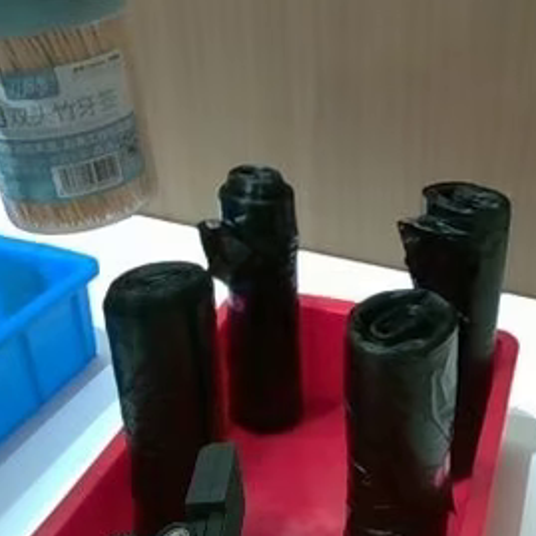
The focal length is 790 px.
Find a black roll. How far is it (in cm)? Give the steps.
Location: (401, 331)
Edge pixels: (349, 453), (449, 453)
Size in the image = 449 - 349 = 100 px
Real size: about 4.1 cm
Depth = focal length * real size / size in the image = 790 * 4.1 / 100 = 32.4 cm
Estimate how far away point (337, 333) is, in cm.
48.0
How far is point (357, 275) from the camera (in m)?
0.652
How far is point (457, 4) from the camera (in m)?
0.547
